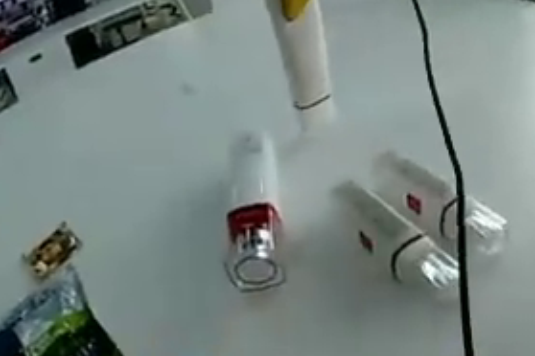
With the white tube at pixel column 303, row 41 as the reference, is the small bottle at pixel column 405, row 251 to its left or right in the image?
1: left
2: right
2

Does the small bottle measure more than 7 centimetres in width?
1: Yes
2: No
2

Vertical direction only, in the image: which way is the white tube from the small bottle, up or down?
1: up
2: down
1

